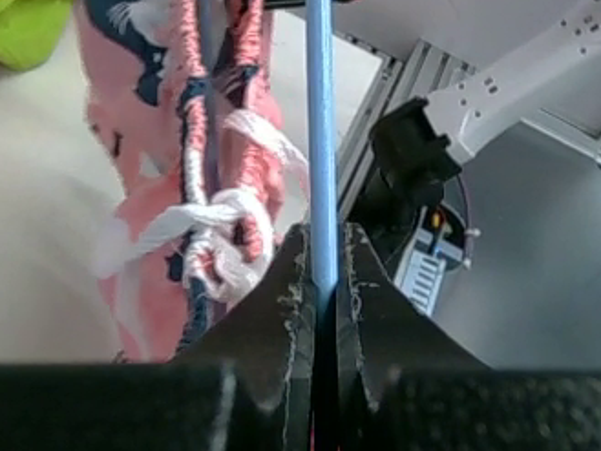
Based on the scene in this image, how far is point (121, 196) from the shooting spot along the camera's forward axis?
2.324 feet

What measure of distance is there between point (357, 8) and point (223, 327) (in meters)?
0.94

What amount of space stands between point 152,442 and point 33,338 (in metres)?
0.62

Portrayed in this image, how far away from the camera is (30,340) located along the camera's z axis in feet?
2.00

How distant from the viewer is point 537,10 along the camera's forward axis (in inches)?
34.62

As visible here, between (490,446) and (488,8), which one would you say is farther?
(488,8)

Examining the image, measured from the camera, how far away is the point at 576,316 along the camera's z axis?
786 mm

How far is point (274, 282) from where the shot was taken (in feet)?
0.36

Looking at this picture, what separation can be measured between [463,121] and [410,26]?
1.180 ft

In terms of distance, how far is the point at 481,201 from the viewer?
839 millimetres

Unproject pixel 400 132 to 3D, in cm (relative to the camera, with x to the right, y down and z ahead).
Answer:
(9.6, -9.0, 67.8)

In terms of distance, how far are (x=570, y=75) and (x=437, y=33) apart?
14.29 inches

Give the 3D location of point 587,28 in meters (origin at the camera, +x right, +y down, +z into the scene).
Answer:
(0.254, -0.175, 0.606)

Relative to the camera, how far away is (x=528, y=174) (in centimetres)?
88.6

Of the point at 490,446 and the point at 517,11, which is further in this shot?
the point at 517,11

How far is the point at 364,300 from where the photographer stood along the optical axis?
0.10 metres

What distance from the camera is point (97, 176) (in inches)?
27.97

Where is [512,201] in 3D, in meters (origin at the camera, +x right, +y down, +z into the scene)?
(0.255, -0.030, 0.852)

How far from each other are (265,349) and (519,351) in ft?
2.32

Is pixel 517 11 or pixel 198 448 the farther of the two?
pixel 517 11

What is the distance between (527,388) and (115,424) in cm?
1.9
